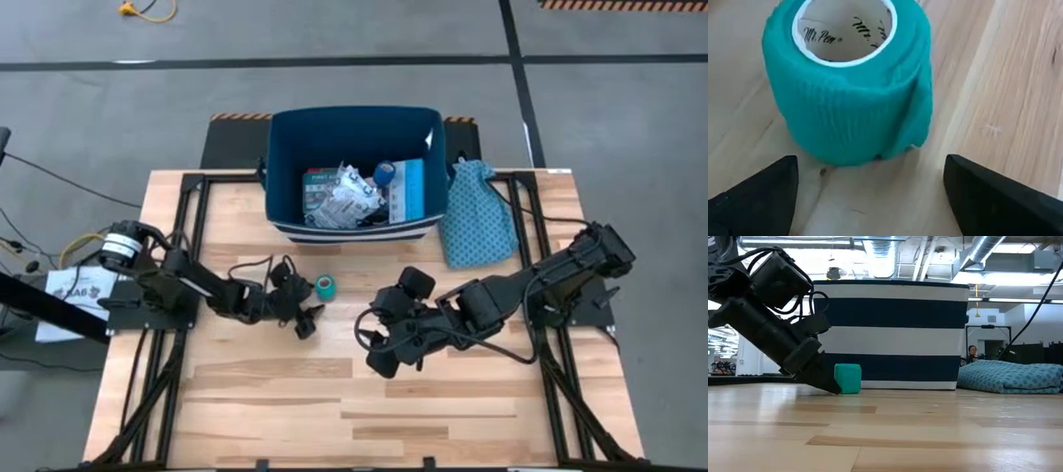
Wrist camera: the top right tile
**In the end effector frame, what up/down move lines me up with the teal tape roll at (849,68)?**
4.2 cm up

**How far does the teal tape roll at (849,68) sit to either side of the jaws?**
0.9 cm left

